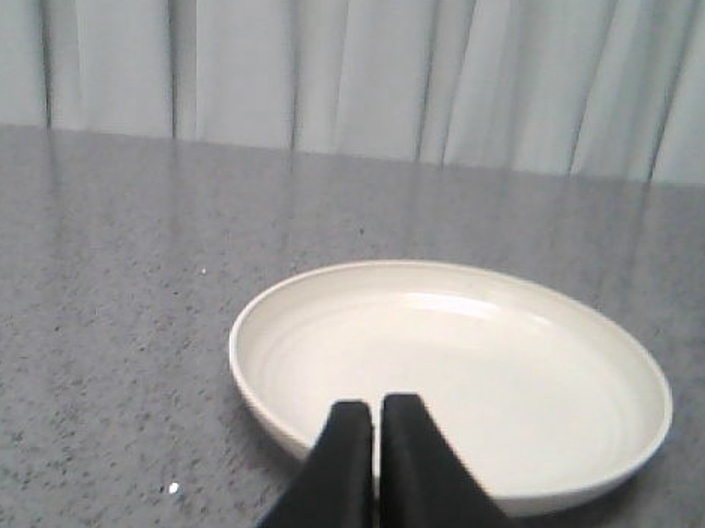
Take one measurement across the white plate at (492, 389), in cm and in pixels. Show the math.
True span ≈ 18.9 cm
Edge pixels: (236, 321), (664, 436)
Span in pixels = sqrt((664 - 236)^2 + (436 - 321)^2) = 443 px
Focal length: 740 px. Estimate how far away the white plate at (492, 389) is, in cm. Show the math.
Depth = focal length * true span / span in pixels = 740 * 18.9 / 443 = 31.6 cm
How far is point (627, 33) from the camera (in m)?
0.703
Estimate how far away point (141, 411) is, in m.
0.325
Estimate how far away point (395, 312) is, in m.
0.404
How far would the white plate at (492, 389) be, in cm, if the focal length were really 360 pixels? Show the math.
Depth = focal length * true span / span in pixels = 360 * 18.9 / 443 = 15.4 cm
